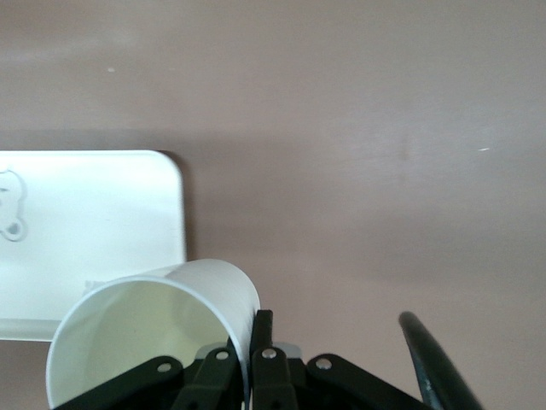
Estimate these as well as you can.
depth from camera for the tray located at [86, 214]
364 millimeters
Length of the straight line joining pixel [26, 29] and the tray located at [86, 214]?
199 millimeters
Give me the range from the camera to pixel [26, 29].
339 millimeters
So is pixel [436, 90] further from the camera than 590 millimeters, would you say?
No
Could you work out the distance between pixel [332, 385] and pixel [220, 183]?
271 millimeters
